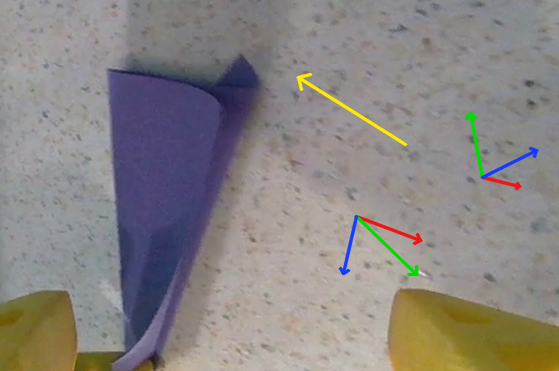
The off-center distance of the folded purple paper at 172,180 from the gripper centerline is 23 mm left.
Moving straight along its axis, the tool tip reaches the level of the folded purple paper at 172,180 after 128 mm.
